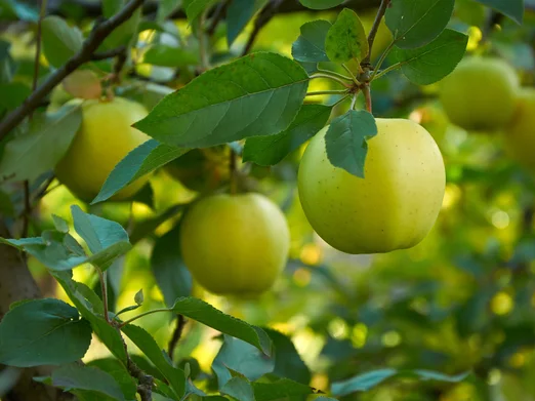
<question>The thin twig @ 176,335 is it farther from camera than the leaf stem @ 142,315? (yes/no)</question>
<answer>yes</answer>
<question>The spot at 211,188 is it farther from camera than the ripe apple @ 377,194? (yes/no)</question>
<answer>yes</answer>
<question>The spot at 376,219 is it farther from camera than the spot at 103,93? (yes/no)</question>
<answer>no</answer>
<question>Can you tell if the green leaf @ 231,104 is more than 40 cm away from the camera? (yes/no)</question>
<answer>yes</answer>
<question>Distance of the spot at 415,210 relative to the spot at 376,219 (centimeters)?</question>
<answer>Estimated: 2 cm.</answer>
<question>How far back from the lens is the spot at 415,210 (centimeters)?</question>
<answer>64 cm.</answer>
